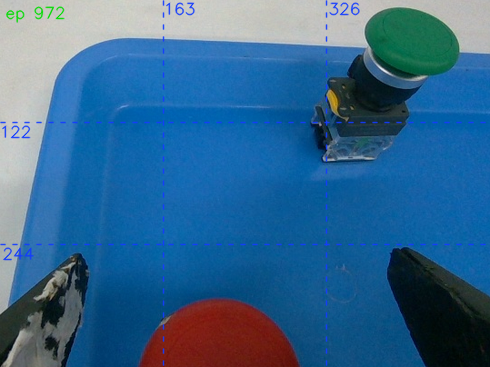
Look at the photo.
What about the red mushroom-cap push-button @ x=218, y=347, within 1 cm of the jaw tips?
No

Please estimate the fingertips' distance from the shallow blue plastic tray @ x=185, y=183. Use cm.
Around 8.9 cm

